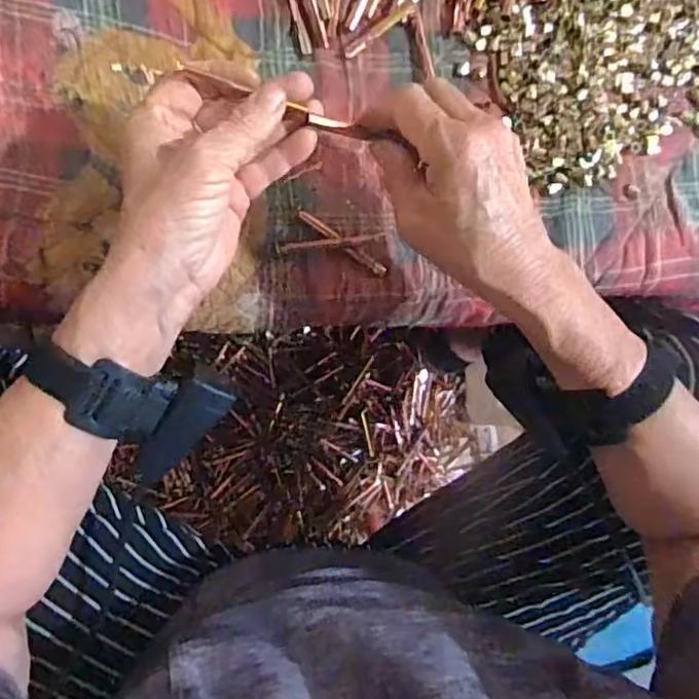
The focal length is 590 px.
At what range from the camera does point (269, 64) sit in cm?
40.0

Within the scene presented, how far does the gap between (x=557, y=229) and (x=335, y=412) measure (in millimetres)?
378

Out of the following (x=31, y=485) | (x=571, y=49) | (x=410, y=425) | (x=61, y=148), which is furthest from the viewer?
(x=410, y=425)

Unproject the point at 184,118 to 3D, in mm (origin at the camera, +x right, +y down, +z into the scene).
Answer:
(-86, -120, 307)

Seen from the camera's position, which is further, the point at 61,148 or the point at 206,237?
the point at 61,148

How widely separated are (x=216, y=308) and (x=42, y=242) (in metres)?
0.114

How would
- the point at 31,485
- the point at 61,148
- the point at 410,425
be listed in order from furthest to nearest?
the point at 410,425, the point at 61,148, the point at 31,485

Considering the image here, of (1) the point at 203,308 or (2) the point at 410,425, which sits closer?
(1) the point at 203,308

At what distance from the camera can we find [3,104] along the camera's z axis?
14.76 inches

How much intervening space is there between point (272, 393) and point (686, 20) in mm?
523

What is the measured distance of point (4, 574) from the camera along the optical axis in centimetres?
27.5

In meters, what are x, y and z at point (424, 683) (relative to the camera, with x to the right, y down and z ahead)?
(0.036, 0.160, 0.283)

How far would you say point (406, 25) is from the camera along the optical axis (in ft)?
1.352

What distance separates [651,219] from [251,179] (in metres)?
0.302

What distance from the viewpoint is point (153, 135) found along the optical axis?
0.293 meters

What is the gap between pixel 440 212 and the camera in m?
0.303

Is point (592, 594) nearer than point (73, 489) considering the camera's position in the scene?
No

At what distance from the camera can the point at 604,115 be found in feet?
1.394

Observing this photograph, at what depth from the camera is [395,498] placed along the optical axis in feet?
2.728

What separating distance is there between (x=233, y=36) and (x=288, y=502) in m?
0.550

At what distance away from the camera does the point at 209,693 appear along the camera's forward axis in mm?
293

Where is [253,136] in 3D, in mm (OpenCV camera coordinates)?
(-48, -107, 296)

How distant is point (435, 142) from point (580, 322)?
11.9cm
